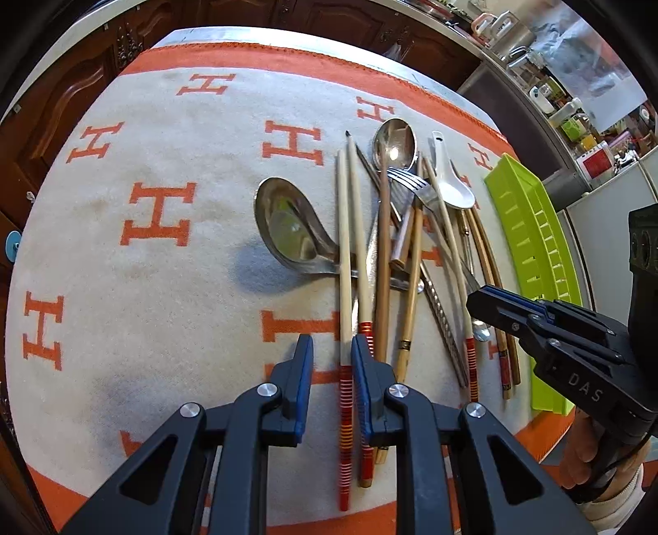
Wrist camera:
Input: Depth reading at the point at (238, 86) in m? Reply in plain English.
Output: In camera coordinates, the point at (238, 86) has a depth of 0.173 m.
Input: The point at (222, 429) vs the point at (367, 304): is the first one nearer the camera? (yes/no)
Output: Yes
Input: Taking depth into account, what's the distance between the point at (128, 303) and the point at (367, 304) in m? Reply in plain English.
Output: The vector from the point at (128, 303) to the point at (367, 304) has a length of 0.133 m.
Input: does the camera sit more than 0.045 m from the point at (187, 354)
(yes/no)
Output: Yes
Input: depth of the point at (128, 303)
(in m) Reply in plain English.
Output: The distance between the lens and the point at (128, 303) is 0.104 m.
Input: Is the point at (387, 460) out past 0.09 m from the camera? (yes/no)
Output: Yes
